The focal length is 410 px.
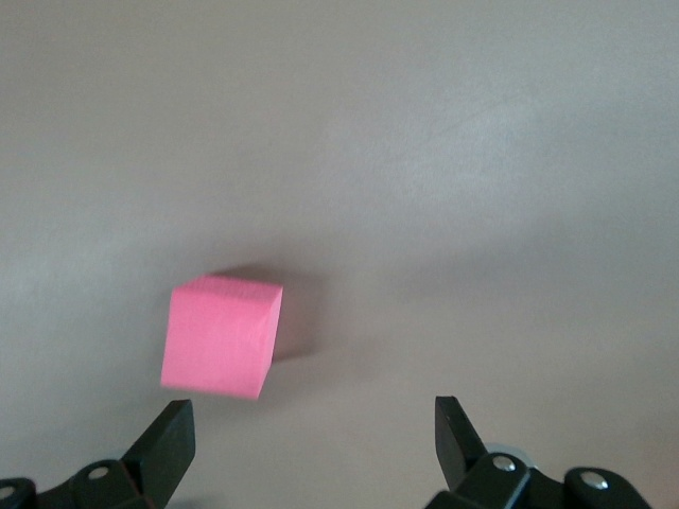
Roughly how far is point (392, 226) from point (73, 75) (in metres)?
0.246

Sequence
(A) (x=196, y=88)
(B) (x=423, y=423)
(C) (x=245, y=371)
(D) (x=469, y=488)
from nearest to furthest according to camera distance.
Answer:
(D) (x=469, y=488), (C) (x=245, y=371), (A) (x=196, y=88), (B) (x=423, y=423)

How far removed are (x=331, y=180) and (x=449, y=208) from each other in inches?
3.45

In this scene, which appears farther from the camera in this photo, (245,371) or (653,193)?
(653,193)

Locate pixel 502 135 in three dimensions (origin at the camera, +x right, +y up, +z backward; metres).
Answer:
(0.116, 0.087, -0.295)

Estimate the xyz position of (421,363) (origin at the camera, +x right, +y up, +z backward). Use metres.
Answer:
(0.060, -0.081, -0.309)

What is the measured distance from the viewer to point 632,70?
29.3cm

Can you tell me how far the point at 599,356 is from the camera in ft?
1.026

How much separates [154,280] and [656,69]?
39.3 cm

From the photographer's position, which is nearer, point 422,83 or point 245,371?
point 245,371

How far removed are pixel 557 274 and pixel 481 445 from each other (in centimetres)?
22.8

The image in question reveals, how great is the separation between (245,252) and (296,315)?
0.059 meters

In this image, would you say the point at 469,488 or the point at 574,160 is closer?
the point at 469,488

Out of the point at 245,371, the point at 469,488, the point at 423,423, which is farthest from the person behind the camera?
the point at 423,423

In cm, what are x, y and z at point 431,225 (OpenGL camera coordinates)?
(6.5, 2.2, -29.9)

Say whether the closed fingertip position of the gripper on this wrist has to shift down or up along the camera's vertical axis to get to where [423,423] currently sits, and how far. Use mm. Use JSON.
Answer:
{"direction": "down", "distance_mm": 69}

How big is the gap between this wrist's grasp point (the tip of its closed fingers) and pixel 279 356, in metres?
0.147

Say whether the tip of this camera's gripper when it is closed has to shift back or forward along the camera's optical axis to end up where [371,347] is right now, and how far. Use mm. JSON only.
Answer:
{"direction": "forward", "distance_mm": 143}

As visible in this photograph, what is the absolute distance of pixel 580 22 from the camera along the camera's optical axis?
0.947ft

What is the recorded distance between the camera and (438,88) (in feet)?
0.951

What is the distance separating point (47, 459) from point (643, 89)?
51.9 centimetres

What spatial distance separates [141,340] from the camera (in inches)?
11.85

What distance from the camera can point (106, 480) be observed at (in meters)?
0.100

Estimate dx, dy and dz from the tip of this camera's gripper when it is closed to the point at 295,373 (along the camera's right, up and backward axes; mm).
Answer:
(-24, -28, -143)

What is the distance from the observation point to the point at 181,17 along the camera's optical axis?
0.281 meters

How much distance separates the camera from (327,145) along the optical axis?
29.2cm

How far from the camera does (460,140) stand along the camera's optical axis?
0.294m
